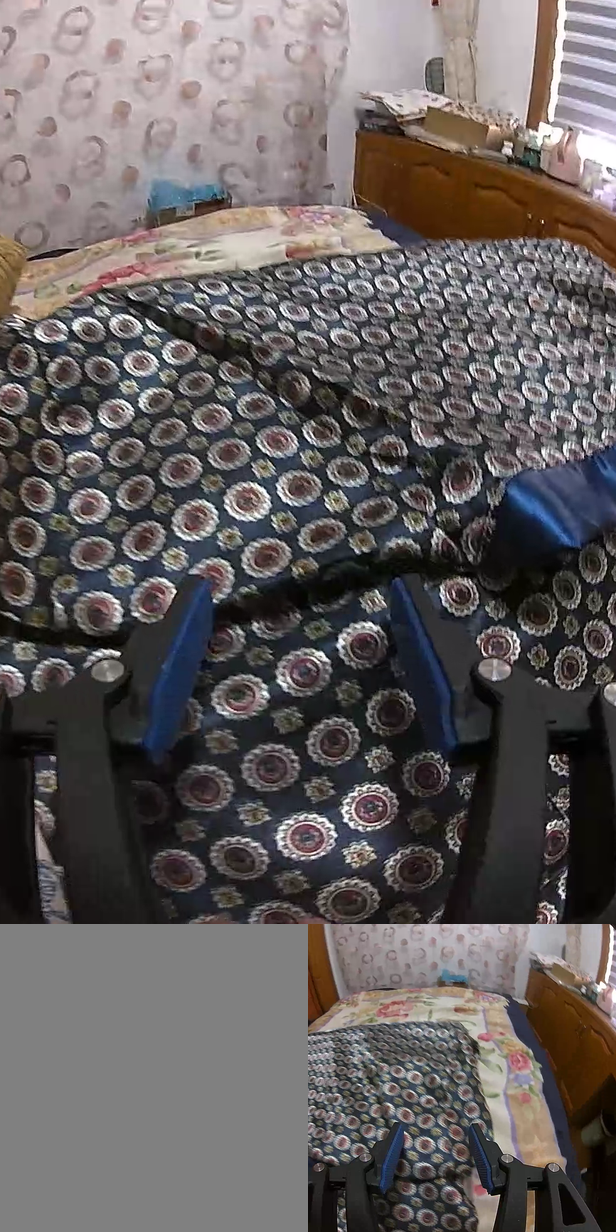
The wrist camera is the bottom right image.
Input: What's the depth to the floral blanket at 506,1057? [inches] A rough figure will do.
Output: Approximately 27 inches.
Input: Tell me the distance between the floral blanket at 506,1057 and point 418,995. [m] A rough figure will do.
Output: Roughly 0.84 metres in a straight line.
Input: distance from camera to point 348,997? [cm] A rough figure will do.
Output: 103 centimetres from the camera.
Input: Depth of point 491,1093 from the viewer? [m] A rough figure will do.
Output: Around 0.54 metres.
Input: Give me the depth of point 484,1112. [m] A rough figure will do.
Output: About 0.17 metres.
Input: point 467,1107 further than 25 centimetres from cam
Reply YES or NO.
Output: NO.
